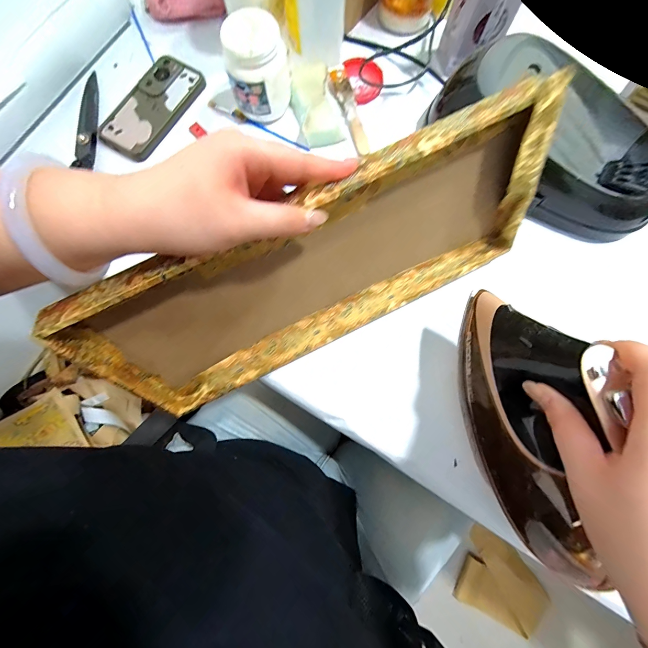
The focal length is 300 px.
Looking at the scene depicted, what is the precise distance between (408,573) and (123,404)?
2.142 ft

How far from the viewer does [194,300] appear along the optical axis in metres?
0.27

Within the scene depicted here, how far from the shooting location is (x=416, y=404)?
0.36 m

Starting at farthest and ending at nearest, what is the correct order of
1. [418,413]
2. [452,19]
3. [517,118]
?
[452,19], [418,413], [517,118]

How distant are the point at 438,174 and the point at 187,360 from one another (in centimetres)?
30.5

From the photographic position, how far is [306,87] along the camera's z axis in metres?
0.40

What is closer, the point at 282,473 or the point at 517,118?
the point at 517,118

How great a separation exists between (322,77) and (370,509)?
2.052 ft

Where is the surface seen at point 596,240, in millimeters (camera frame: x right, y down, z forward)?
(350, -107, 386)

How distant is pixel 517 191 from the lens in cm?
29.2

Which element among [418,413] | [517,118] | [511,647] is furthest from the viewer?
[511,647]

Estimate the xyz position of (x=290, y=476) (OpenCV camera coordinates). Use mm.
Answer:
(-43, 199, 393)

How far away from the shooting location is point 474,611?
0.91m

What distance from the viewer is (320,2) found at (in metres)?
0.38

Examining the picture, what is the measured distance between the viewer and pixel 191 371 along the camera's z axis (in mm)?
328

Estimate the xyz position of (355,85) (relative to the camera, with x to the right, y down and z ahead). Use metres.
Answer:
(0.045, -0.346, 0.437)

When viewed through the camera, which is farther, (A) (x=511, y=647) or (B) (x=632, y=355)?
(A) (x=511, y=647)

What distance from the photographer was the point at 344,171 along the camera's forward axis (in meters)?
0.22

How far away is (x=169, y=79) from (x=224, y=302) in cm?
39.4

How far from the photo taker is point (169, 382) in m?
0.33

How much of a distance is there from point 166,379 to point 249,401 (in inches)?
7.82

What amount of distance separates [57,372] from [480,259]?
87.7 cm

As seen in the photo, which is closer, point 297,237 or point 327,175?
point 327,175
